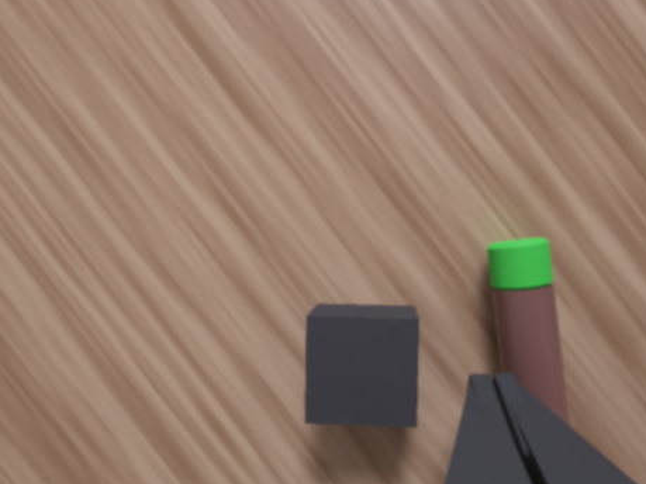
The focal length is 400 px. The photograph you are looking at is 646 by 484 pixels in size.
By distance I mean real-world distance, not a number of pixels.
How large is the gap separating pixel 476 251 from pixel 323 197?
0.05 m

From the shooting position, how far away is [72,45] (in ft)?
0.44

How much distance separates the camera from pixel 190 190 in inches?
5.05

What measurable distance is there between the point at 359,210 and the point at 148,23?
0.08m

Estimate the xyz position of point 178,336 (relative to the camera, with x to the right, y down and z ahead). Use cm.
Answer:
(-4.4, 2.9, 13.0)

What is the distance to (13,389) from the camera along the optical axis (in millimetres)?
139

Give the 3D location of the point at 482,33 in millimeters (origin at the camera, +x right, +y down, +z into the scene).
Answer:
(46, -61, 113)

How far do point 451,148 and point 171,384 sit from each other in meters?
0.11

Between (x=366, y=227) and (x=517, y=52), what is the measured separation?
6.7cm

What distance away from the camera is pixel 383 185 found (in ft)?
0.39

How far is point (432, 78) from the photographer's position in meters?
0.12

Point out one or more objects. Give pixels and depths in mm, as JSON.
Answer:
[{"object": "block", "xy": [362, 365], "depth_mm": 103}, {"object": "marker", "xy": [528, 320], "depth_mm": 98}]

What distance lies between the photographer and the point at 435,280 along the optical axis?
11.7cm

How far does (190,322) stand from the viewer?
12.9 cm

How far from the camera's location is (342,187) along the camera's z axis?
0.397 feet
